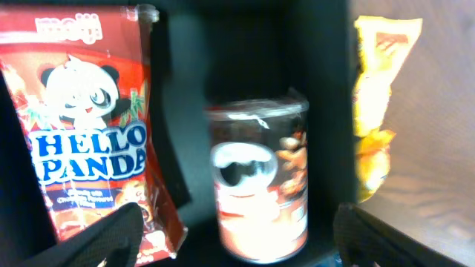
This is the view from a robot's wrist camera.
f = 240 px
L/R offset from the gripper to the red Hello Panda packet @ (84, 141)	2.9 inches left
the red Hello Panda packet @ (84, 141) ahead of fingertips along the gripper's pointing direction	1.3 inches
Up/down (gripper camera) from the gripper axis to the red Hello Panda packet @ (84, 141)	Up
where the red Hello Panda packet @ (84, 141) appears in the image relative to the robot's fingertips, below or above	Above
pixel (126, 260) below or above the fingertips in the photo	Below
